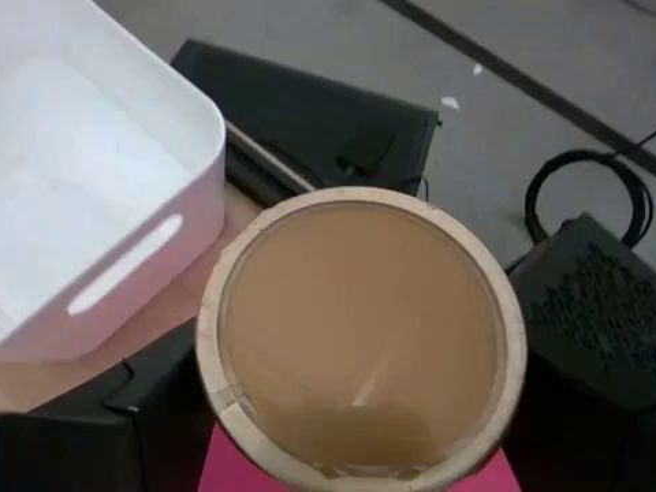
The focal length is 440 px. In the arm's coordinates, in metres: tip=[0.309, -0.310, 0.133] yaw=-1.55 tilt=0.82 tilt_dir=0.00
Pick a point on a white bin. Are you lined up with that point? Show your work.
White bin: pixel (44, 138)
Going straight down, the gripper lands at: (345, 324)
Error right in the image ≈ -0.166 m
Error up in the image ≈ 0.144 m
Image right, in the arm's axes = (cos(yaw), sin(yaw)) = (cos(-1.55), sin(-1.55)) = (0.021, -1.000)
Image up, in the arm's axes = (-sin(yaw), cos(yaw)) = (1.000, 0.021)
Move = error right * image right + error up * image up = -0.166 * (0.021, -1.000) + 0.144 * (1.000, 0.021) = (0.141, 0.169) m
New position = tip + move = (0.309, -0.310) + (0.141, 0.169) = (0.450, -0.141) m
Length of the move = sqrt(0.141^2 + 0.169^2) = 0.220 m
Lined up (within 0.02 m)? 0.220 >= 0.02, so no
